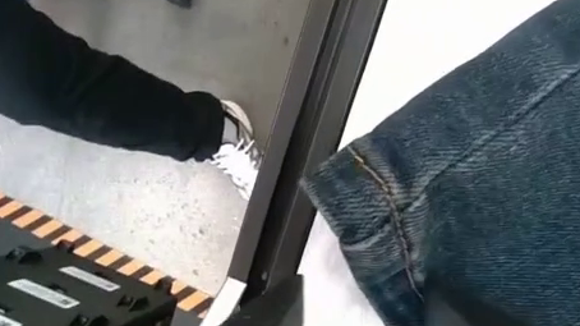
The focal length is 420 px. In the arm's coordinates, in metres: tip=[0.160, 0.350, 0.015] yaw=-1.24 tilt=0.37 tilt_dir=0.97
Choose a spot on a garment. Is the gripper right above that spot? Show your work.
Garment: at (530, 196)
Spot straight below the gripper: (362, 293)
Error right in the picture ~ 0.040 m
Error up in the picture ~ 0.025 m
Picture right, in the arm's axes = (cos(yaw), sin(yaw)) = (cos(-1.24), sin(-1.24)) = (0.325, -0.946)
Picture up, in the arm's axes = (-sin(yaw), cos(yaw)) = (0.946, 0.325)
Move = error right * picture right + error up * picture up = 0.040 * (0.325, -0.946) + 0.025 * (0.946, 0.325) = (0.037, -0.030) m
Target = tip + move = (0.160, 0.350) + (0.037, -0.030) = (0.197, 0.320) m
Distance to move = sqrt(0.037**2 + (-0.030)**2) = 0.048 m
Lined up (within 0.02 m)? 0.048 >= 0.02, so no
